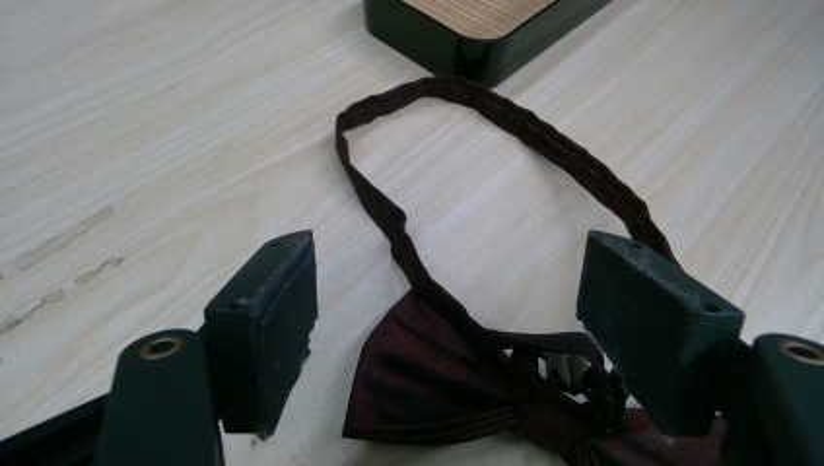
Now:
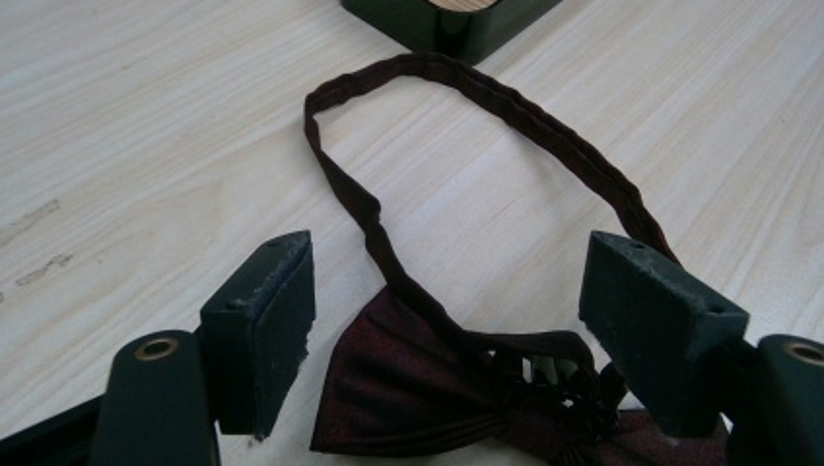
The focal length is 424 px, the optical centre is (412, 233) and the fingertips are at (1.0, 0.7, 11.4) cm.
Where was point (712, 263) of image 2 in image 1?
[718, 275]
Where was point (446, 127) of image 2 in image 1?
[466, 145]
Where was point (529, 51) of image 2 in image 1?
[544, 75]
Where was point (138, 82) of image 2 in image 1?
[183, 101]
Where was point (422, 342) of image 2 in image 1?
[444, 342]
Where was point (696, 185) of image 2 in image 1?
[703, 202]
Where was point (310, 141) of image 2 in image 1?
[340, 155]
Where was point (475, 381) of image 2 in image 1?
[493, 377]
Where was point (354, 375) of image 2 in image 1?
[382, 370]
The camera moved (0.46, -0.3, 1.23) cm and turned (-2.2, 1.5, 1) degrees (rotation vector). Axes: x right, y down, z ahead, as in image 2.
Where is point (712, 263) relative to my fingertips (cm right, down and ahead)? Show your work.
Match in image 1: (718, 275)
Lens distortion: small, but the shift is too small to rely on once the turn is undone
Estimated depth: about 15.9 cm
Right of the camera: about 11.4 cm
Down from the camera: about 1.1 cm
Offset = (right, down, depth) - fingertips = (11.4, 1.1, 15.9) - (1.0, 0.7, 11.4) = (10.4, 0.4, 4.5) cm
Between the fingers? no
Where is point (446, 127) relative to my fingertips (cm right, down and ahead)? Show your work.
Match in image 1: (466, 145)
Lens distortion: small
Corrected for the turn = (466, 145) rotated by (2.2, -1.5, -1) degrees = (453, 127)
Shift in x = 453 - 446 = 7 px, too small to triangulate
Estimated depth: about 18.8 cm
Right of the camera = (x - centre x) * depth / focal length = (446 - 412) * 18.8 / 424 = 1.5 cm
Down from the camera = (y - centre y) * depth / focal length = (127 - 233) * 18.8 / 424 = -4.7 cm
Offset = (right, down, depth) - fingertips = (1.5, -4.7, 18.8) - (1.0, 0.7, 11.4) = (0.5, -5.4, 7.4) cm
Between the fingers? no
